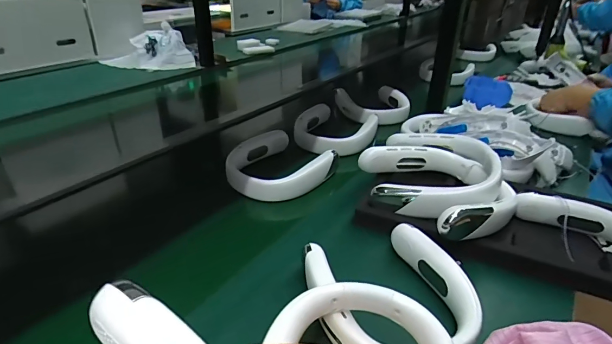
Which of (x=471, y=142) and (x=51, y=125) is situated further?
(x=51, y=125)

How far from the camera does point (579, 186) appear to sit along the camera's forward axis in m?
0.755

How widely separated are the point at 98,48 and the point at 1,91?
0.371m

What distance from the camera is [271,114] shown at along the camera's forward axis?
2.544 m

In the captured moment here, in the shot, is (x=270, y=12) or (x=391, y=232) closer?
(x=391, y=232)

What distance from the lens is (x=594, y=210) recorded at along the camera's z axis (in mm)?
572

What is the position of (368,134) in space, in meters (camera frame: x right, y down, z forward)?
(0.149, -0.089, 0.930)

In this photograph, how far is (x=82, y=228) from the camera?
1675 millimetres

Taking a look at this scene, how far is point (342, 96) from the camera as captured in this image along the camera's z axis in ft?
3.724

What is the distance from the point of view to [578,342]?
10.23 inches

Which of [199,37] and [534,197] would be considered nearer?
[534,197]

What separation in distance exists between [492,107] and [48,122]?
1.516 metres

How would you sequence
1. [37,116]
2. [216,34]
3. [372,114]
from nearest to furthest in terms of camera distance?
[372,114] → [37,116] → [216,34]

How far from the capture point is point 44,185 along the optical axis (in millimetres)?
1492

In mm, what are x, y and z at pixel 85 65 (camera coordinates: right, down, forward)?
(-831, -400, 1461)

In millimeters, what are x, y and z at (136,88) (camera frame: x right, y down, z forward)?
(-652, -320, 1490)

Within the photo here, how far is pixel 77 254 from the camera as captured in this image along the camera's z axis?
167.6 centimetres

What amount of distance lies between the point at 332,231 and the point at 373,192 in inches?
3.61

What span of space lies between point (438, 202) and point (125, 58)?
142.9 cm

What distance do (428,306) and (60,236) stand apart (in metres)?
1.660

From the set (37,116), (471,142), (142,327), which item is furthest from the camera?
(37,116)

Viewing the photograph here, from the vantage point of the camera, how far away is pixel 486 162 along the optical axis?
2.140 ft

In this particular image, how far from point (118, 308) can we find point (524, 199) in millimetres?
629
